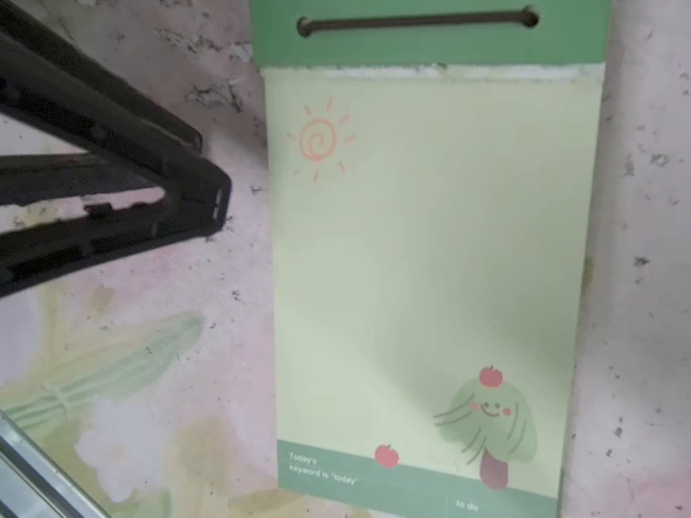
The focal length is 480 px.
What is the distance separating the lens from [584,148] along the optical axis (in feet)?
0.357

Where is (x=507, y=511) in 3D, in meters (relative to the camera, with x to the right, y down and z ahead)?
(0.047, 0.069, 0.130)

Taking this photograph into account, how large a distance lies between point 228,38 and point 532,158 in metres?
0.103

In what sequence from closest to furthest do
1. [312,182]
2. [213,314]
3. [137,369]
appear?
[312,182] < [213,314] < [137,369]

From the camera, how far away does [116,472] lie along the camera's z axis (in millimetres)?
219

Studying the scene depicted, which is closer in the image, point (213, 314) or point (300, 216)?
point (300, 216)

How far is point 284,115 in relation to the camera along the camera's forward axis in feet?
0.468

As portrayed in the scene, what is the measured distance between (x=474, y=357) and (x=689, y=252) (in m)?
0.063

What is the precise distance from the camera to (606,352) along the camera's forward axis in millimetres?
125

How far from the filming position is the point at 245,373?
182 millimetres

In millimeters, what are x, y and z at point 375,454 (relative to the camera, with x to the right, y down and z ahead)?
(10, 57, 147)

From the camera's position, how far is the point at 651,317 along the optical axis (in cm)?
11.8

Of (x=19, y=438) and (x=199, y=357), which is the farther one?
(x=19, y=438)

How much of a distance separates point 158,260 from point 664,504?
7.29 inches

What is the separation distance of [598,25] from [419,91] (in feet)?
0.146

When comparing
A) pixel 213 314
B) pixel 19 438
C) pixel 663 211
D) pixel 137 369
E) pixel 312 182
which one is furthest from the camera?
pixel 19 438

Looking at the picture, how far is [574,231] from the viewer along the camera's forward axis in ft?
0.370

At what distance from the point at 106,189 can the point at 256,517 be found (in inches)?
4.78

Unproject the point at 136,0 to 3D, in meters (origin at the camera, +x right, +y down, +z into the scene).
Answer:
(-0.065, -0.077, 0.177)

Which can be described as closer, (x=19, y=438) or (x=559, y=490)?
(x=559, y=490)

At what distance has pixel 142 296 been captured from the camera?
19.7 centimetres

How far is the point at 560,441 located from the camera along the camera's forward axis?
4.77 inches

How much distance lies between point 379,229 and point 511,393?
0.056 m
